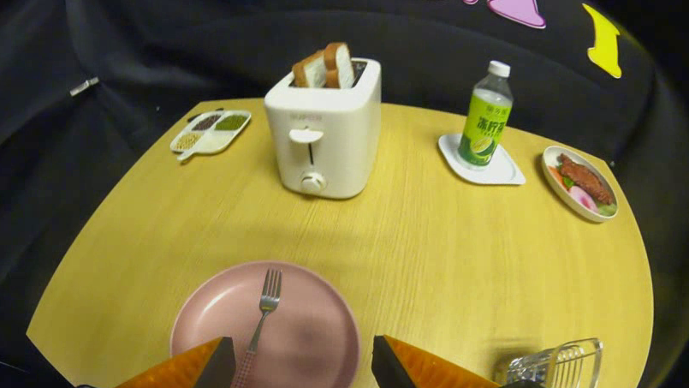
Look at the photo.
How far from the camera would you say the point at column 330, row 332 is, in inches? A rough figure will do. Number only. 10
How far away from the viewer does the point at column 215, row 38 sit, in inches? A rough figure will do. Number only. 23
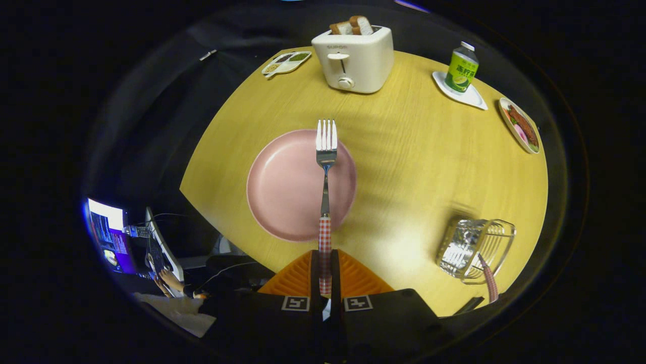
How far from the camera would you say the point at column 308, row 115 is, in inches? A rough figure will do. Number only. 13
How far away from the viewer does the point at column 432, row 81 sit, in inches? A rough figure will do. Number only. 10
